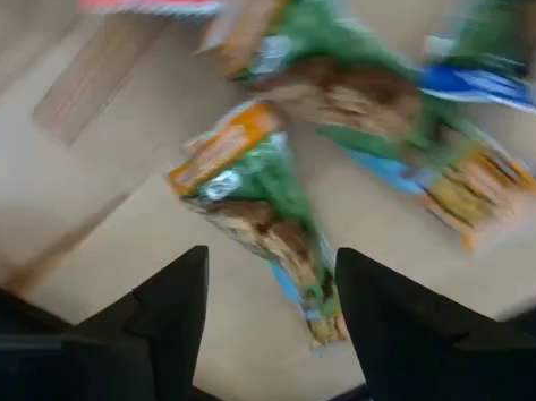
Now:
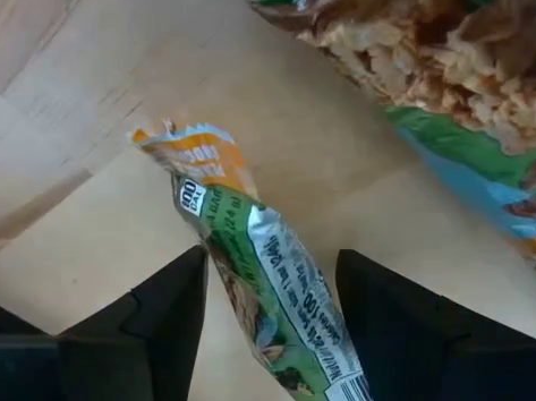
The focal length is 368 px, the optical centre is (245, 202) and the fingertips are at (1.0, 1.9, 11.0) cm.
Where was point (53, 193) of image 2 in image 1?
[103, 211]
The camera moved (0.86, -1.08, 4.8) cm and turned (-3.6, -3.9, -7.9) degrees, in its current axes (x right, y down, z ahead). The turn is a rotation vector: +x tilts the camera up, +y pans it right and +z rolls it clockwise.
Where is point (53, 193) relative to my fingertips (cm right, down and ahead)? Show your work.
In image 1: (103, 211)
Lens distortion: small
Corrected for the turn = (103, 211) rotated by (3.6, 3.9, 7.9) degrees = (132, 170)
Disparity in x = 132 − 53 = 79 px
Pixels from centre = 132 − 245 = -113 px
Depth = (focal length × move right − pixels from centre × move ahead) ÷ disparity = (368 × 0.86 − (-113) × 4.8) ÷ 79 = (316.48 − (-542.4)) ÷ 79 = 858.88 ÷ 79 = 10.9 cm
Right of the camera = (x − centre x) × depth ÷ focal length = (53 − 245) × 10.9 ÷ 368 = -5.7 cm
Down from the camera = (y − centre y) × depth ÷ focal length = (193 − 202) × 10.9 ÷ 368 = -0.3 cm
From the fingertips = (right, down, depth) − fingertips = (-5.7, -0.3, 10.9) − (1.0, 1.9, 11.0) = (-6.7, -2.2, -0.1) cm
Would the fingertips close on that exact spot? no
